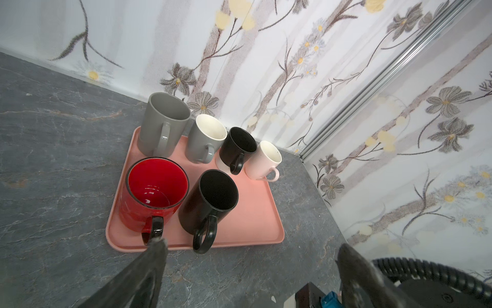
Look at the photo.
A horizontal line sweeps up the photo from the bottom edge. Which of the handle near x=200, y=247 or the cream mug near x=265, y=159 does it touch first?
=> the handle
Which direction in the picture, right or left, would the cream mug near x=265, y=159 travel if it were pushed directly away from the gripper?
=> right
